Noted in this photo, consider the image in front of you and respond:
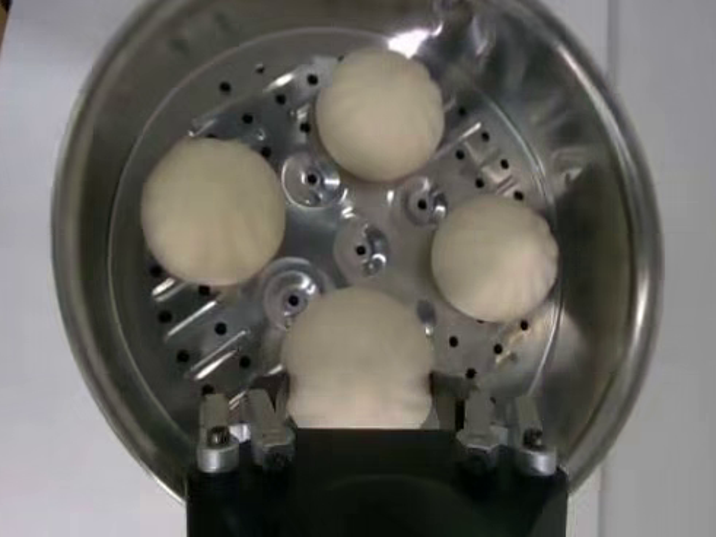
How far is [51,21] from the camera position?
0.399m

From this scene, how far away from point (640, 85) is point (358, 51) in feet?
1.275

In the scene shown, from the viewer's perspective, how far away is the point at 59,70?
1.297ft

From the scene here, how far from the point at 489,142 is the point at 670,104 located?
0.287 metres

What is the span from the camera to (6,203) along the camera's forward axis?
1.220 feet

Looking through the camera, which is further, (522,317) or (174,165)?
(522,317)

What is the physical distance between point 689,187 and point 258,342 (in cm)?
42.6

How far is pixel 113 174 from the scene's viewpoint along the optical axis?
230mm

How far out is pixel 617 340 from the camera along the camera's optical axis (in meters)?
0.252

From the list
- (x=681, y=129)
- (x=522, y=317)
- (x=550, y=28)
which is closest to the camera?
(x=550, y=28)

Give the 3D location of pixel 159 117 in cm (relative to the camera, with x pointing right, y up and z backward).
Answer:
(-11.0, 8.3, -25.9)

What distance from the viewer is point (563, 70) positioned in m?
0.267

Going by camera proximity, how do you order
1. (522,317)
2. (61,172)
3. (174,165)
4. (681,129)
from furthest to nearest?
1. (681,129)
2. (522,317)
3. (174,165)
4. (61,172)

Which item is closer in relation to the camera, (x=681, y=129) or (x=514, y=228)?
(x=514, y=228)

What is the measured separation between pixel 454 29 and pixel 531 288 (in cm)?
15.9

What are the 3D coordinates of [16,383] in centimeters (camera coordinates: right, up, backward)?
(-26.5, -8.9, -35.5)

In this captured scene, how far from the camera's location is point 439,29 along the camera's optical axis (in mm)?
290

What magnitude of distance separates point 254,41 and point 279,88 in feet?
0.095

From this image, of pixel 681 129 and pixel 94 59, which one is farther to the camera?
pixel 681 129

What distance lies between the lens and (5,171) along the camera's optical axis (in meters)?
0.375

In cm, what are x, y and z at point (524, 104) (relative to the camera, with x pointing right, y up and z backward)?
(10.3, 10.2, -30.2)

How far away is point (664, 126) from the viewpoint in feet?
1.586

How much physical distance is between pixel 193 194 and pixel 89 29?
0.984 feet
